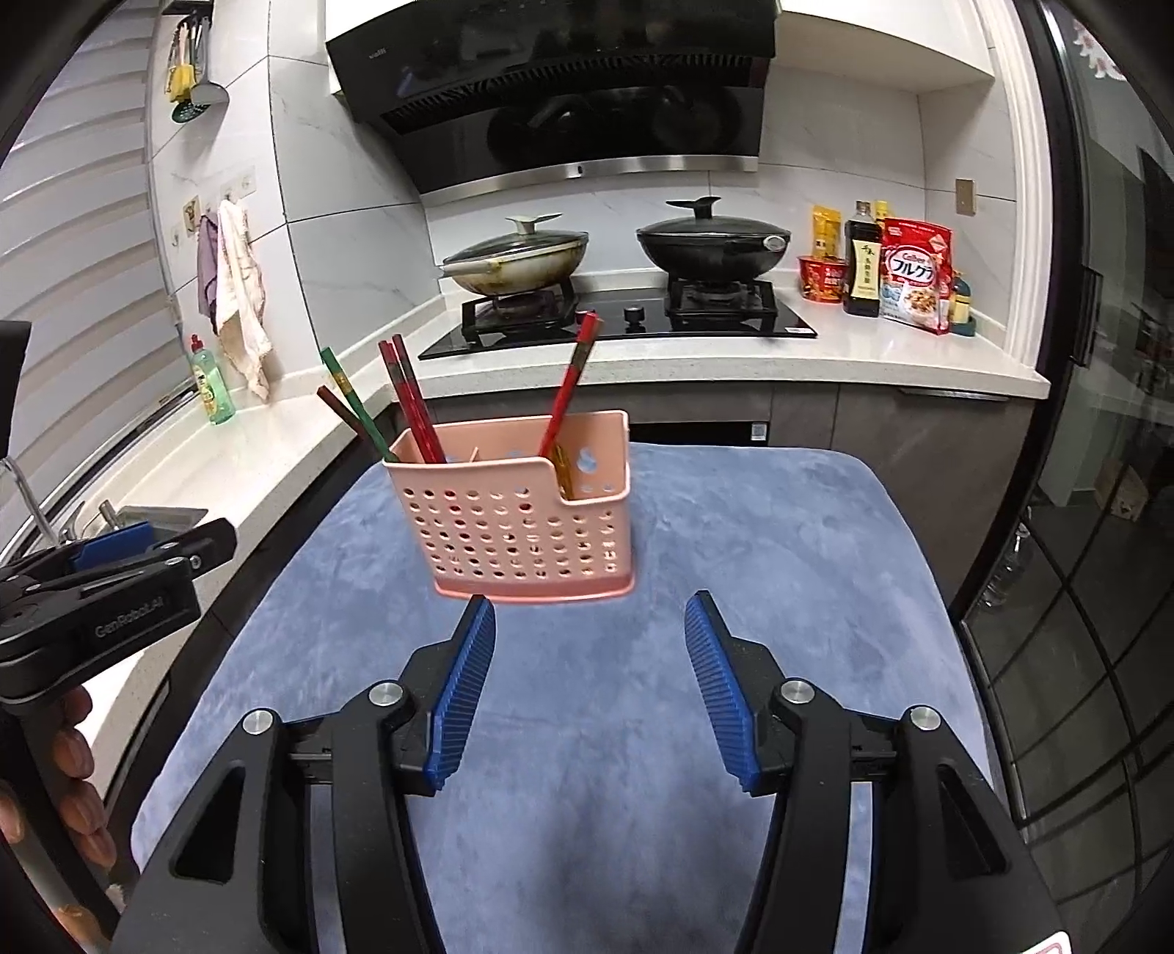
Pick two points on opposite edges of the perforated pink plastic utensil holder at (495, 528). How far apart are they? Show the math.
Actual size ≈ 15.7 cm
Opposite edges: (504, 418), (517, 601)
Size in pixels = sqrt((517 - 504)^2 + (601 - 418)^2) = 183 px
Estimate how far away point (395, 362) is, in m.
0.341
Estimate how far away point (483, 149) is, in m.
0.866
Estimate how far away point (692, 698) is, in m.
0.299
